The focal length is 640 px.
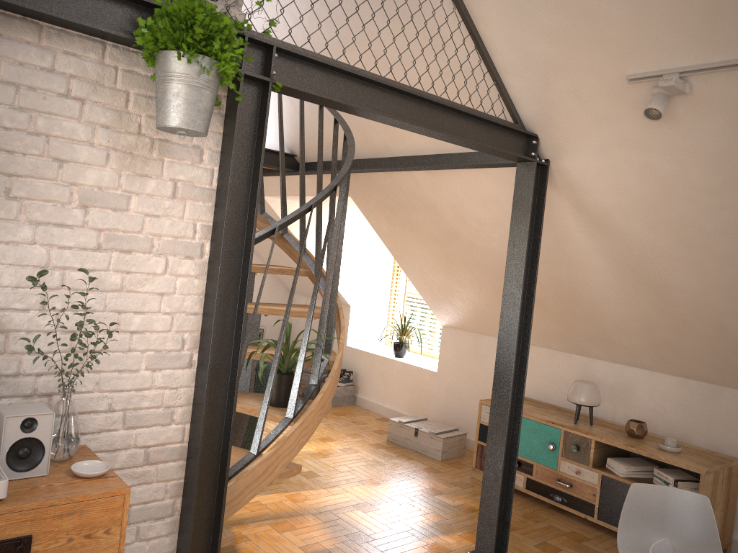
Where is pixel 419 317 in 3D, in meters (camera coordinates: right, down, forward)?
(0.58, 0.80, 7.41)

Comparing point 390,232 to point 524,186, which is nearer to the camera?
point 524,186

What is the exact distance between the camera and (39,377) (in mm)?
2118

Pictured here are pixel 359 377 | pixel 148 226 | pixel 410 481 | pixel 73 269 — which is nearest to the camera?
pixel 73 269

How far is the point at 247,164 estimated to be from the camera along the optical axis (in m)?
2.52

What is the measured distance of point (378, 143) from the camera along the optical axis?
465cm

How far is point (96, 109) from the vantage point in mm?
2177

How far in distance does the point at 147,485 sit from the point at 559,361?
3.83 meters

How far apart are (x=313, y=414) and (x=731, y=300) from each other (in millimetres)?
2508

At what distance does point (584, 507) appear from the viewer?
4.43 m

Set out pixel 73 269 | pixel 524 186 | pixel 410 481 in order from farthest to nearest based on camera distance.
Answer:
pixel 410 481, pixel 524 186, pixel 73 269

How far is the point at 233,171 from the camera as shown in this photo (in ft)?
8.15

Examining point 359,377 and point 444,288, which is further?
point 359,377

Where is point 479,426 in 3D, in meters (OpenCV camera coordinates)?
(0.90, 1.44, 5.18)

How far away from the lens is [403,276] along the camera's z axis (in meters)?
7.70

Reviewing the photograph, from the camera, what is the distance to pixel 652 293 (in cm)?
409

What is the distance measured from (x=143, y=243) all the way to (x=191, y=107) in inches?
21.2

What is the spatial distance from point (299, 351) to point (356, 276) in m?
4.35

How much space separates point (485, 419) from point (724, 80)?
3.24 m

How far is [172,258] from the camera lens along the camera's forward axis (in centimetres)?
239

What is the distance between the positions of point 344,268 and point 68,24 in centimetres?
545

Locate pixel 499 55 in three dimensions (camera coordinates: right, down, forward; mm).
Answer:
(689, -1030, 3382)

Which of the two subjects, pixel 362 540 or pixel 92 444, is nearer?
pixel 92 444
